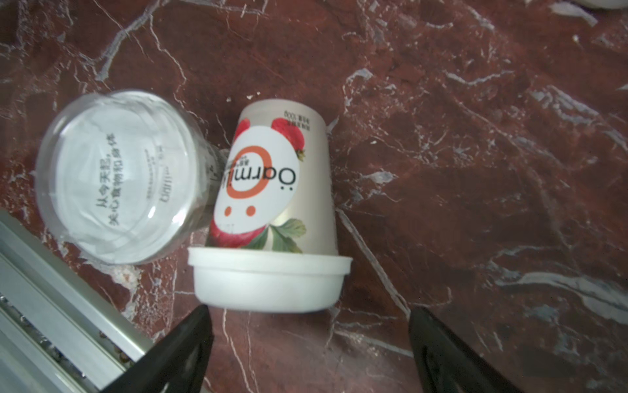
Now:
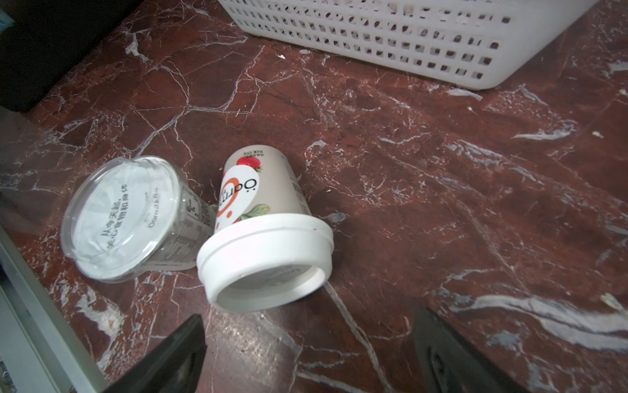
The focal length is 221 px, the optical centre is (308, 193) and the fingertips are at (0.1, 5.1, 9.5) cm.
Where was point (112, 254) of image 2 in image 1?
[121, 233]
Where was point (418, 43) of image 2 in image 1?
out of view
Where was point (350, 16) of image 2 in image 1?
out of view
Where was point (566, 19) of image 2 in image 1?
out of view
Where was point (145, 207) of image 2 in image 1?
[151, 171]
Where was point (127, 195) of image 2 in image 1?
[118, 150]
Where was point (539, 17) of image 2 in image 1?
out of view
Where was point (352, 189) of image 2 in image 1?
[403, 143]
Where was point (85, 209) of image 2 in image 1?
[61, 165]
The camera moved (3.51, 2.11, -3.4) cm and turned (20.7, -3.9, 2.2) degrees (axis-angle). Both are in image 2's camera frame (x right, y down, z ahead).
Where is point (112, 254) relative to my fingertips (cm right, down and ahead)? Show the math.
Match in image 1: (121, 233)
Lens distortion: small
With the camera's turn undone = (121, 233) rotated by (-20.7, 3.9, -2.2) degrees = (124, 328)
Parallax in y = 328 - 254 = 74 px
Pixels from centre = 328 - 193 = 135 px
Depth = (focal length · move down - pixels from centre · move ahead) / parallax = (221 · 2.11 - 135 · (-3.4)) / 74 = (466.31 - (-459)) / 74 = 925.31 / 74 = 12.5 cm
Right of the camera ≈ -11.1 cm
Down from the camera ≈ 3.2 cm
Offset = (right, down, depth) - fingertips = (-11.1, 3.2, 12.5) - (0.1, 5.1, 9.5) = (-11.2, -1.9, 3.0) cm
Would closing now pinch that exact spot? no
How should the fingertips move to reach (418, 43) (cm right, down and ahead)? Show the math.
Match in image 1: out of view, so can't triangulate
Depth ≈ 15.7 cm
Right of the camera ≈ 7.8 cm
Down from the camera ≈ -10.0 cm
Offset = (right, down, depth) - fingertips = (7.8, -10.0, 15.7) - (0.1, 5.1, 9.5) = (7.7, -15.1, 6.2) cm
Would closing now pinch that exact spot? no
